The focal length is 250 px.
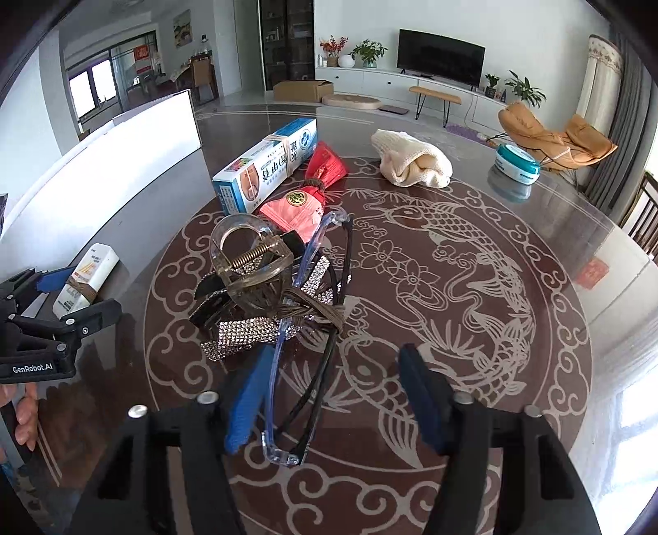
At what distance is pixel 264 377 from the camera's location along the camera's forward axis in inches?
3.75

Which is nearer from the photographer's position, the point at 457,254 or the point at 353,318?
the point at 353,318

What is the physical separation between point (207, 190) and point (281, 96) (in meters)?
2.98

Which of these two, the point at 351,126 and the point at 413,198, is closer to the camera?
the point at 413,198

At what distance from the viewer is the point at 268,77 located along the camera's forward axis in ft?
8.30

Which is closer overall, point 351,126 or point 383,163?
point 383,163

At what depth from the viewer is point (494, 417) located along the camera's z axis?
0.06m

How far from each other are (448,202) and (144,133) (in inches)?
14.86

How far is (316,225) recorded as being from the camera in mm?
181

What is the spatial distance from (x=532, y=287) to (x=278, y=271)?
0.19 meters

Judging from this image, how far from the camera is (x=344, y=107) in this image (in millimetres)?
2108

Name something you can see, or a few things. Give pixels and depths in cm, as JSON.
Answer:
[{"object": "teal tin", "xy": [516, 163], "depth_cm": 25.0}, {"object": "folded cream cloth", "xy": [411, 161], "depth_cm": 19.9}, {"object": "rhinestone bow", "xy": [243, 338], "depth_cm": 11.2}, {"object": "toothpaste box", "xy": [267, 165], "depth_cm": 19.9}]

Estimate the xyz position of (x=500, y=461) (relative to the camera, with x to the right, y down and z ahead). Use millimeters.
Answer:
(91, 98, 89)

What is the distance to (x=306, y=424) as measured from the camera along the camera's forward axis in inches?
4.33

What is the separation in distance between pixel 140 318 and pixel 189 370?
6.4 centimetres

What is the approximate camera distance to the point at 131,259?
17.9 cm

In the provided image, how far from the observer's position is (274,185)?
0.728 feet

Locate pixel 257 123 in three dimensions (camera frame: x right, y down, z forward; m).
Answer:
(-0.135, -0.285, 0.374)
